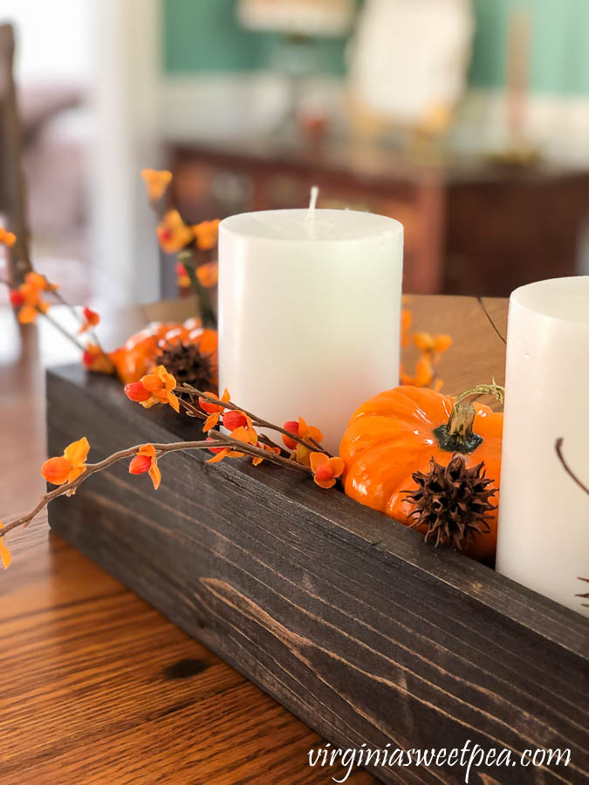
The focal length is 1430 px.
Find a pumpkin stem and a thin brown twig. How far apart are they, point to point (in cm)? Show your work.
Pumpkin stem: pixel (465, 420), depth ~ 54.3 cm
Thin brown twig: pixel (256, 419), depth ~ 55.0 cm
Gap in the image plane ~ 8.0 cm
Depth gap = 55.0 - 54.3 = 0.7 cm
Distance = sqrt(gap in the image plane**2 + depth gap**2) = sqrt(8.0**2 + 0.7**2) = 8.0 cm
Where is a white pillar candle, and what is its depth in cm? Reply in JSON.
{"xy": [308, 312], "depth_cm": 56.9}
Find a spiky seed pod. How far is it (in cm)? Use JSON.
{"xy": [452, 501], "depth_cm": 50.9}
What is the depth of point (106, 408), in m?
0.664
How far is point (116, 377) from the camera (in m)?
0.697
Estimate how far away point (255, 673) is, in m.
0.581
